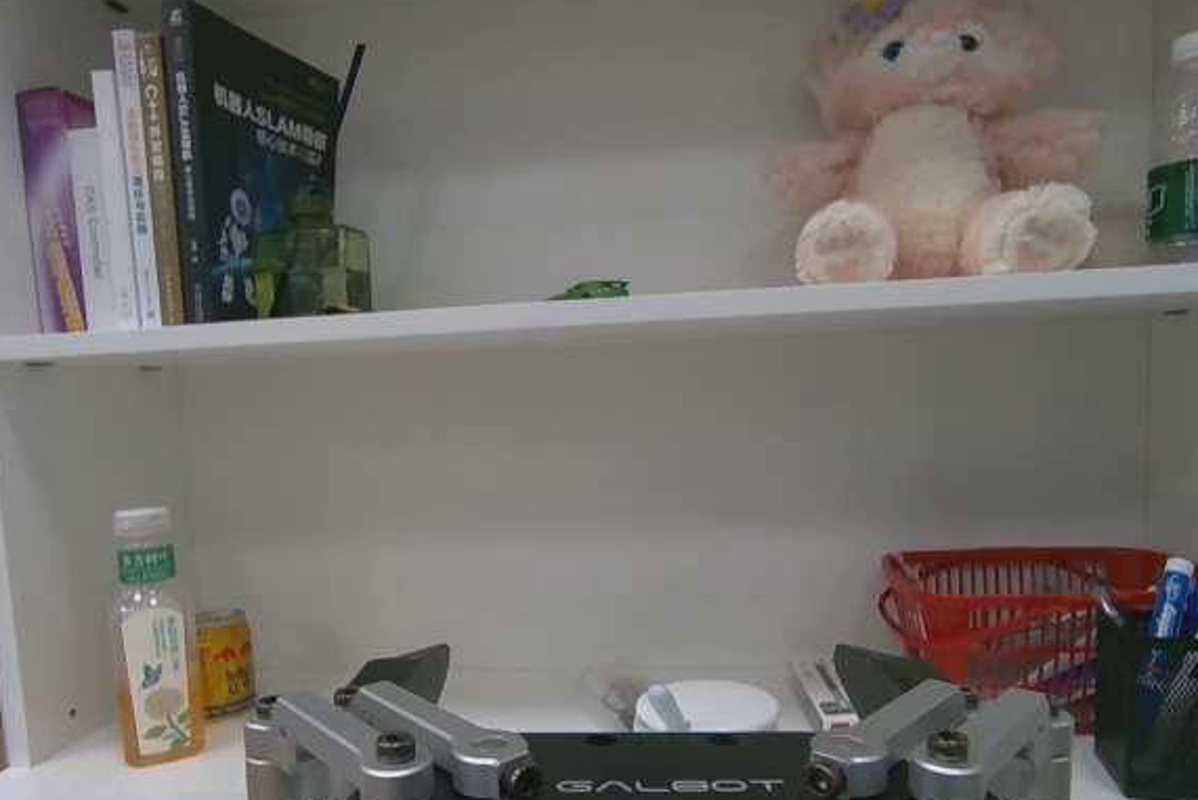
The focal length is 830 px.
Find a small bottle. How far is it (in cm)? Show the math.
Position in the image: (162, 717)
Endpoints: (139, 510), (166, 760)
Apparent size = √((166 - 139)² + (760 - 510)²) = 251 px
Actual size ≈ 20.4 cm
Depth = focal length × actual size / apparent size = 830 × 20.4 / 251 = 67.5 cm
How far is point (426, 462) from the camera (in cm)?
85.0
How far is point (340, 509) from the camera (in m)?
0.87
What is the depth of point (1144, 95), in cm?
73.3
